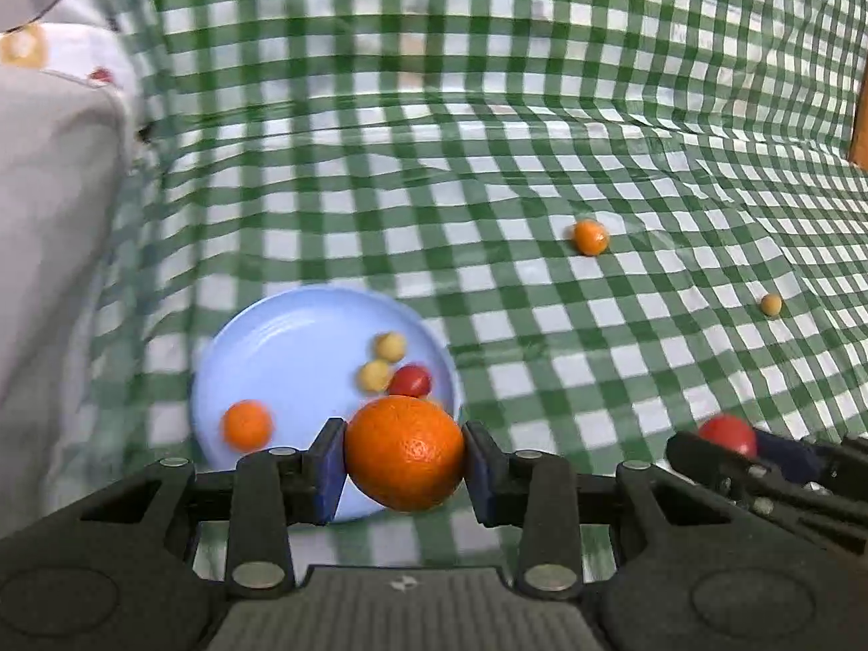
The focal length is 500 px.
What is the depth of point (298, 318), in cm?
40.7
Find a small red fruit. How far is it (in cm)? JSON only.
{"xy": [412, 382], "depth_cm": 36.7}
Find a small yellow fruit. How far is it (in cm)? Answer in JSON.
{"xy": [389, 345], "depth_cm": 38.9}
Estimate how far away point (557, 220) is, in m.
0.520
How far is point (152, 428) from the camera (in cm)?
33.2
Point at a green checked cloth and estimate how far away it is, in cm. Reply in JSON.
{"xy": [397, 74], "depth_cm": 61.2}
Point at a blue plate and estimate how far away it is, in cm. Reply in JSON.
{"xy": [293, 351], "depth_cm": 39.2}
